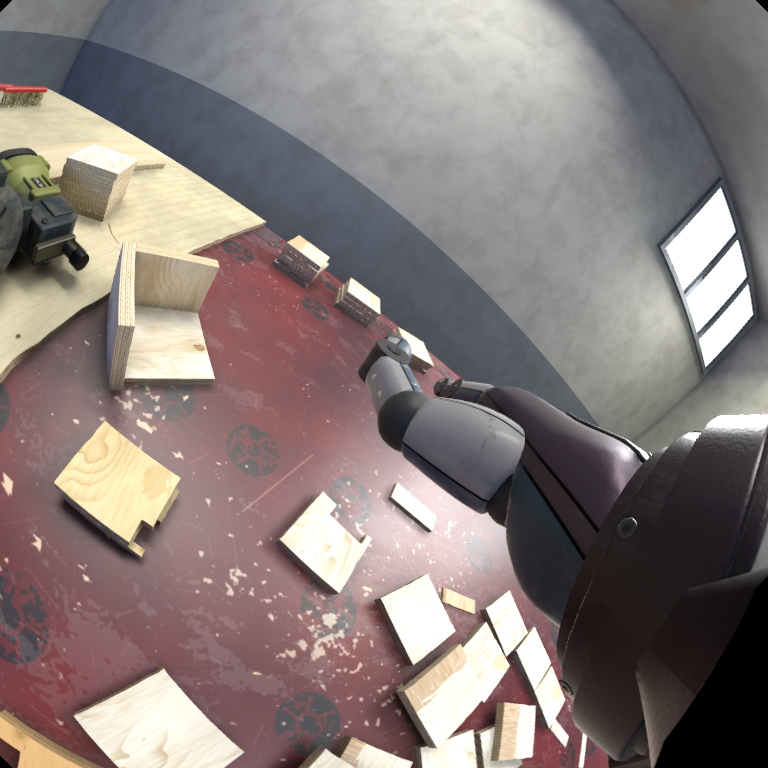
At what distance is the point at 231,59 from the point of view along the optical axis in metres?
0.924

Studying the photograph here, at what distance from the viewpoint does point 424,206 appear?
56.18 inches

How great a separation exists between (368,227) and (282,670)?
5.504 ft

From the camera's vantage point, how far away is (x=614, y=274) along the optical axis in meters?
1.509

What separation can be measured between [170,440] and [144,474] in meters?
0.062

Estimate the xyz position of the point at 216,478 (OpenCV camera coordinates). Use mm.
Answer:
(-162, 91, 273)

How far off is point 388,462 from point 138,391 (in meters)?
0.349

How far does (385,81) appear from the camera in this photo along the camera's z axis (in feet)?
3.454

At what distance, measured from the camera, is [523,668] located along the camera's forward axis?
1.050 feet

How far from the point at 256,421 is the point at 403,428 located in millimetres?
309

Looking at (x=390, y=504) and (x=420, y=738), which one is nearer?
(x=420, y=738)

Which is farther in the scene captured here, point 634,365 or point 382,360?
point 634,365

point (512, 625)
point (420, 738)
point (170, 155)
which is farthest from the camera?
point (170, 155)

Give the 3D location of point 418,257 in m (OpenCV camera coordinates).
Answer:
(0.180, -0.658, 1.583)

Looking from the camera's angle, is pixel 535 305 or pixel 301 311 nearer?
pixel 301 311

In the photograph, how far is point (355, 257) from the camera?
5.250 ft

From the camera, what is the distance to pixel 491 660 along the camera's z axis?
30.3 centimetres

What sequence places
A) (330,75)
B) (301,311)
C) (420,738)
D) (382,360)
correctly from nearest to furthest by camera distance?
(382,360) → (420,738) → (301,311) → (330,75)

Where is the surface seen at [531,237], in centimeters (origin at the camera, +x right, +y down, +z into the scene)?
(78.2, -77.6, 146.4)

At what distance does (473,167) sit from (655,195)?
3.829 ft

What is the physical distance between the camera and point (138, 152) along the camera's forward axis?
473 mm

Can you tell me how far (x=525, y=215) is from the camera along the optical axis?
1.400 meters

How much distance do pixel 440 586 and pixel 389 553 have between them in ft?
0.309
